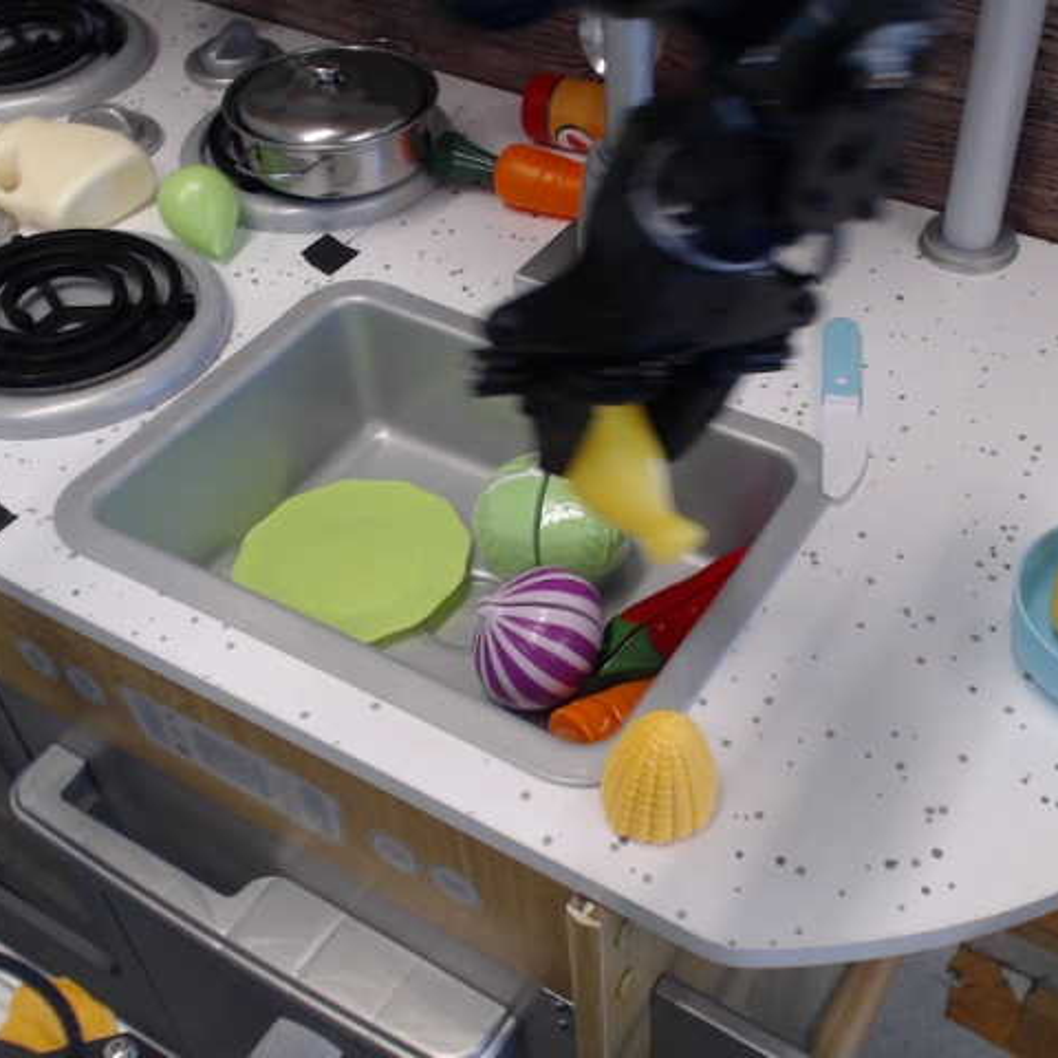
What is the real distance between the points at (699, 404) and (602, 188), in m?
0.072
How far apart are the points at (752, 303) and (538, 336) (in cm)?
6.7
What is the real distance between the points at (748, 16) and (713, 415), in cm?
17.3
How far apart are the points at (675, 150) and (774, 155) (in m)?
0.032
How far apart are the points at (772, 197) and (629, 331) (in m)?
0.062
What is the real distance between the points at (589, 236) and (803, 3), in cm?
14.4
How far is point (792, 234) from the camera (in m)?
0.322
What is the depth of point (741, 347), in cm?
39.4
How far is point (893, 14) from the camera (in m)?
0.264
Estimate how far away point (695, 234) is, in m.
0.329
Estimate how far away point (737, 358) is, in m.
0.393
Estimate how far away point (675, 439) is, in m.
0.420
